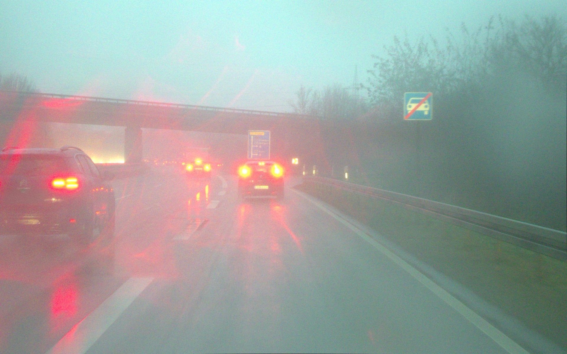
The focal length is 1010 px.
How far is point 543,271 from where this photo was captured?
12.9m

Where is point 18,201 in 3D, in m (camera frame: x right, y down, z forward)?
(-3.87, 0.41, 14.91)

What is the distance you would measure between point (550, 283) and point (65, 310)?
7.12m

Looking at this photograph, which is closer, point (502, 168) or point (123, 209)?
point (123, 209)

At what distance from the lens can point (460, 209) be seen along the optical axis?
21.7 meters

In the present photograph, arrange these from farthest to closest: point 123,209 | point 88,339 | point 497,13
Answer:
point 497,13 → point 123,209 → point 88,339

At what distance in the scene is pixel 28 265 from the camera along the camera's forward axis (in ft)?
48.6

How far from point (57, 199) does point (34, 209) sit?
37 cm

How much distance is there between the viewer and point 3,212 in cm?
1489

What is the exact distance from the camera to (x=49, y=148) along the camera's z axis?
591 inches

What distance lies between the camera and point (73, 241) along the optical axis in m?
15.1

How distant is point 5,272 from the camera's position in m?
14.8

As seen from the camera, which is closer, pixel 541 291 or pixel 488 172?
pixel 541 291

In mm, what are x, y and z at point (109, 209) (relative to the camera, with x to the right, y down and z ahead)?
(-2583, 531, 15156)

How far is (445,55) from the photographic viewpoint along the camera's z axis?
71.1 ft

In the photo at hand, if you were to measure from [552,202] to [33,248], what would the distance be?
23.6 metres

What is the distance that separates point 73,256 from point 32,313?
3.28ft

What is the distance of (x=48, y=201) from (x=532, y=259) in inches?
280

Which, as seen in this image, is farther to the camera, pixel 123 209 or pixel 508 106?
pixel 508 106

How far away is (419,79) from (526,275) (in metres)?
9.80

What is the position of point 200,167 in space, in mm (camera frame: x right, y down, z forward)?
(-5590, -393, 69971)

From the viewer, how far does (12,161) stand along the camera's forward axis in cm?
1489

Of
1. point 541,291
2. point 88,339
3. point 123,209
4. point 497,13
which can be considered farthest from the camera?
point 497,13
